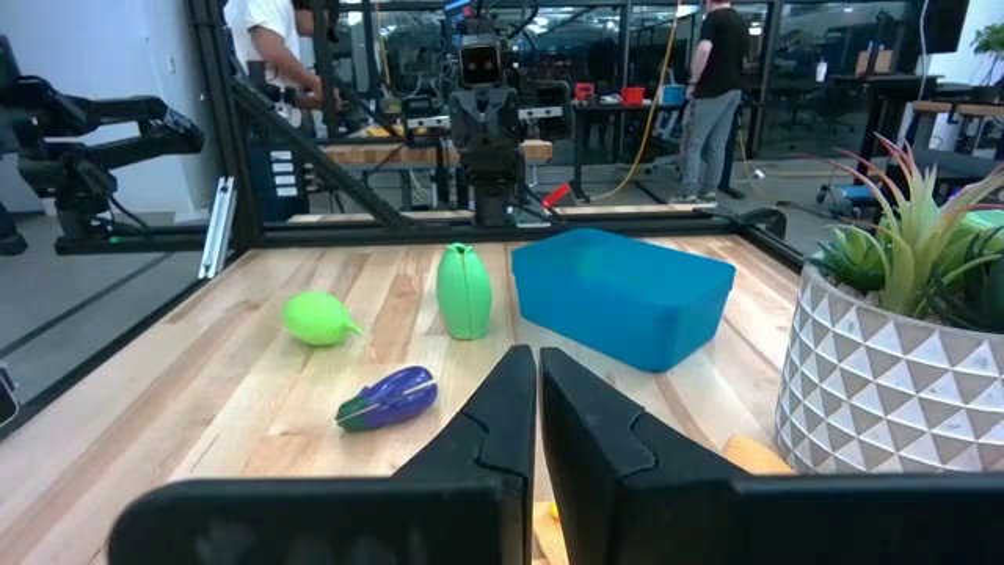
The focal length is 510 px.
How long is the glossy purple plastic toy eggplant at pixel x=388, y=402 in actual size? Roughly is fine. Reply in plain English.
Based on the photo, the length of the glossy purple plastic toy eggplant at pixel x=388, y=402 is estimated at 7 centimeters.
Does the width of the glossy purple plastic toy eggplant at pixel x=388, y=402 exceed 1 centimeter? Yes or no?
Yes.
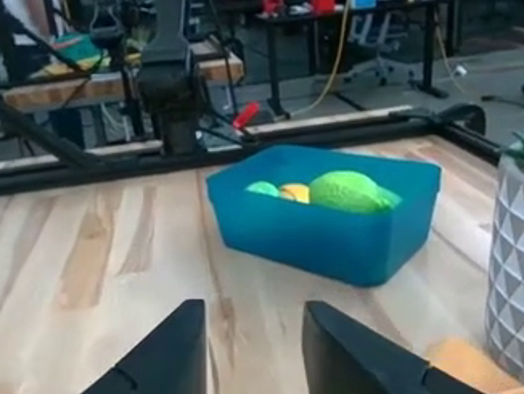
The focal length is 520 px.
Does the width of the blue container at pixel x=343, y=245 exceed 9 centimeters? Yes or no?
Yes.
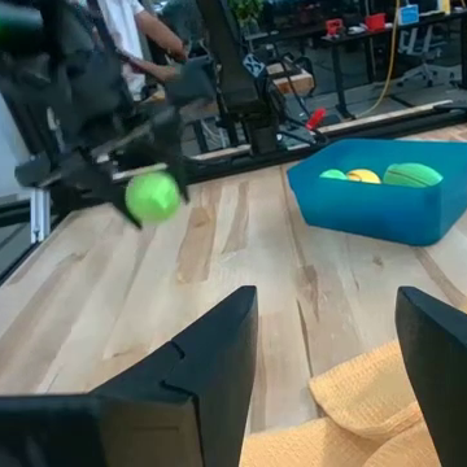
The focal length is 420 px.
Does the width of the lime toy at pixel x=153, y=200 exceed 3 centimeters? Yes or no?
Yes.
